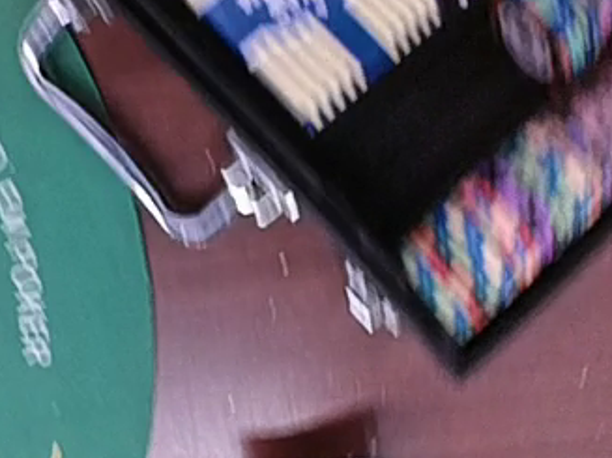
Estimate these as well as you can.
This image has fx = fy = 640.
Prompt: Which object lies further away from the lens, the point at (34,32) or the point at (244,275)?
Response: The point at (244,275).

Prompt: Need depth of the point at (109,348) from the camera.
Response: Approximately 23.6 centimetres.

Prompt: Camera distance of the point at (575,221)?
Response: Approximately 20.8 centimetres.

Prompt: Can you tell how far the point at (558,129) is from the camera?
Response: Approximately 20.6 centimetres.

